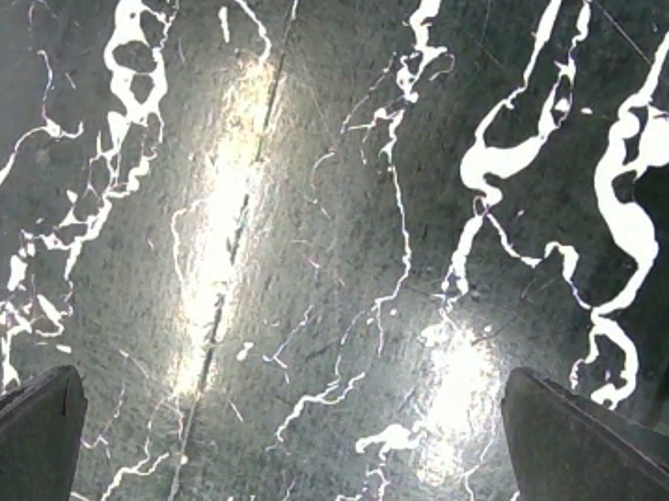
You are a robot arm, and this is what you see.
Question: How distant is pixel <133, 179> from pixel <399, 0> in meters?
Answer: 0.112

Question: How distant is pixel <522, 306> from pixel <163, 343> in meters?
Answer: 0.132

Question: How distant is pixel <487, 218> from pixel <369, 395> in meters?
Answer: 0.075

Question: nearer the camera? pixel <163, 343> or pixel <399, 0>
Answer: pixel <399, 0>

